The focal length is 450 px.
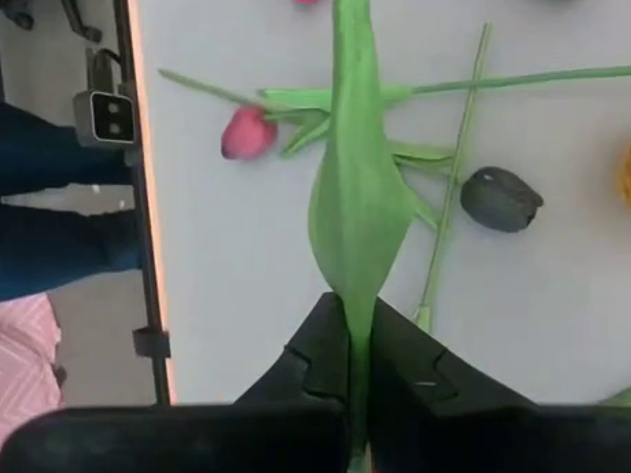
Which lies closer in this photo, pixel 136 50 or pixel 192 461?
pixel 192 461

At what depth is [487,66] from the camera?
0.28 metres

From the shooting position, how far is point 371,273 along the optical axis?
0.288ft

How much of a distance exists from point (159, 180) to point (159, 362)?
183 millimetres

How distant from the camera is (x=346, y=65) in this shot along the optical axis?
8.5 centimetres

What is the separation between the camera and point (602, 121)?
10.16 inches

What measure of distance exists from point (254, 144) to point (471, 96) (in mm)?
157

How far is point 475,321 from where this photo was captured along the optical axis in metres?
0.30

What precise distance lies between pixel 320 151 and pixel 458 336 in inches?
6.61

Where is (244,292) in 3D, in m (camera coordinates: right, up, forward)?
(-0.062, -0.049, 0.386)

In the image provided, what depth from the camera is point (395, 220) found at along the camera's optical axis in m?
0.09

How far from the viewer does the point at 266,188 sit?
0.36 m

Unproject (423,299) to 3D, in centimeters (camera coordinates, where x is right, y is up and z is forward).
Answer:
(7.6, -4.5, 31.6)

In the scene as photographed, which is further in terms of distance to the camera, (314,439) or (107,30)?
(107,30)

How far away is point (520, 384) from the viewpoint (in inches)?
11.55

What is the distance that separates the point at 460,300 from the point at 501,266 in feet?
0.12

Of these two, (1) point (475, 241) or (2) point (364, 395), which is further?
(1) point (475, 241)

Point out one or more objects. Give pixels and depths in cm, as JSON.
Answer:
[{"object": "long green leaf", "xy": [349, 310], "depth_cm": 8.9}]
